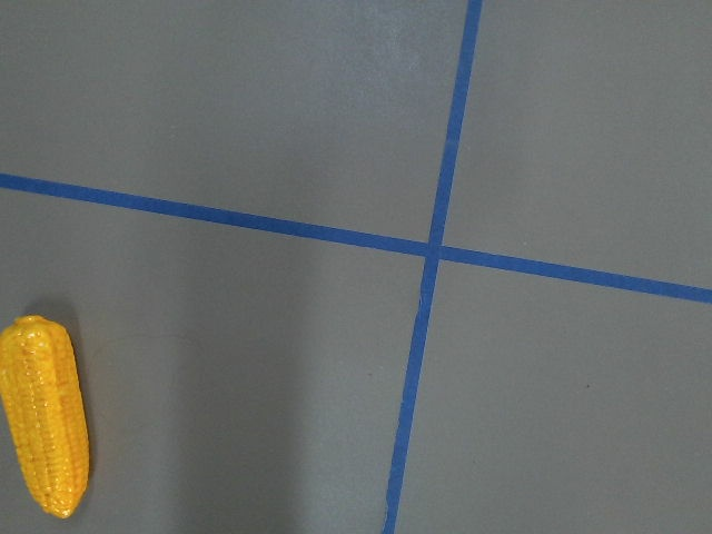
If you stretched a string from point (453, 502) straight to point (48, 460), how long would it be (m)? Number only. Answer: 0.283
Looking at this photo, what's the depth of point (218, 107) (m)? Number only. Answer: 0.375
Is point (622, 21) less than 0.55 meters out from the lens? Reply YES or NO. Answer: YES
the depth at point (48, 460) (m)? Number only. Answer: 0.338
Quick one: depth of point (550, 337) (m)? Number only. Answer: 0.381
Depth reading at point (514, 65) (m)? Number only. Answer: 0.381
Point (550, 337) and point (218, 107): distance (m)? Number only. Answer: 0.297
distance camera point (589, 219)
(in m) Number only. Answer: 0.382
